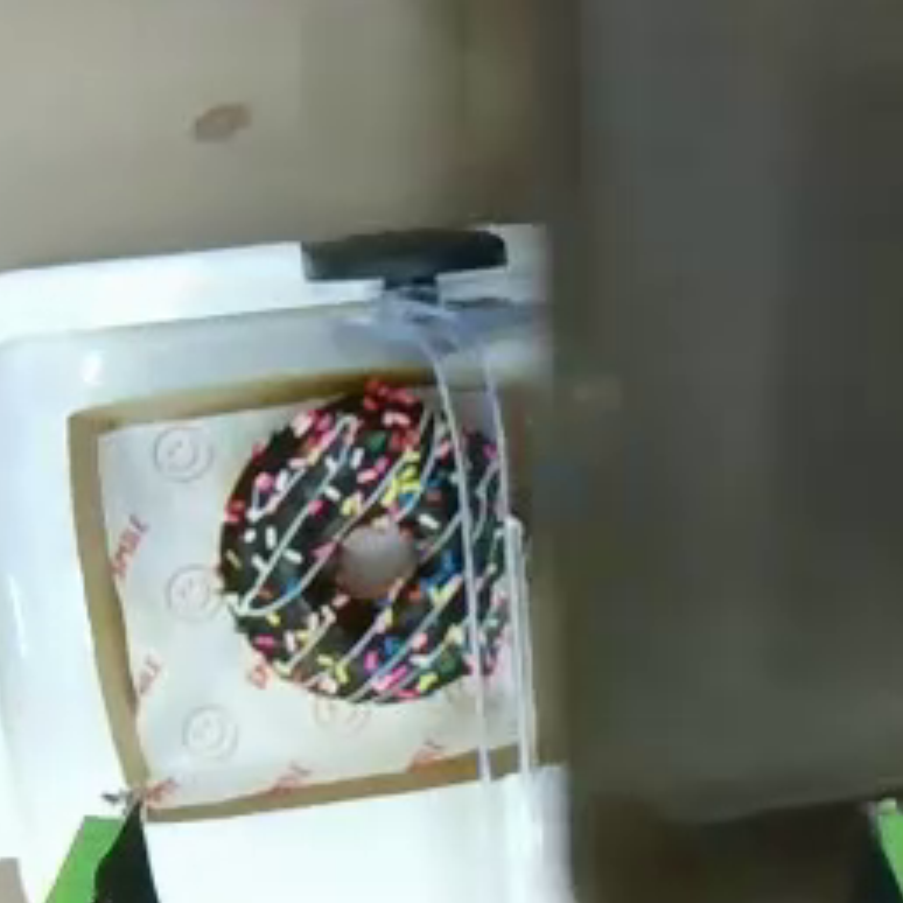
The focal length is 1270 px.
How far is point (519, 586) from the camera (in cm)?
38.3
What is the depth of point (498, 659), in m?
0.392
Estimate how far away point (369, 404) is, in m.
0.363
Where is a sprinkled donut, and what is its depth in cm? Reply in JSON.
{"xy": [355, 467], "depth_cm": 35.8}
